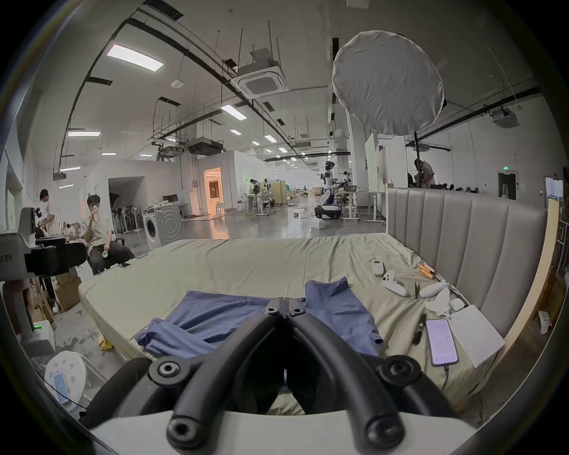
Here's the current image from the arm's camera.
In this image, the depth of the spot at pixel (297, 243) is roughly 115 centimetres.
The straight-line distance between the spot at pixel (200, 254) and the spot at pixel (279, 219) is 411 centimetres.
The camera is separated from the spot at pixel (225, 288) by 64 centimetres.
The distance between the camera and the spot at pixel (384, 227) comes out to 309 centimetres.
In camera coordinates, the spot at pixel (200, 254) has a depth of 106 centimetres.
The distance separating the spot at pixel (289, 92) and the spot at pixel (297, 243) is roughly 692 centimetres.
How much farther the spot at pixel (289, 92) is than the spot at pixel (299, 246) from the camera: 424 centimetres.
Relative to the camera, the spot at pixel (279, 219) sits at a depth of 512 centimetres.
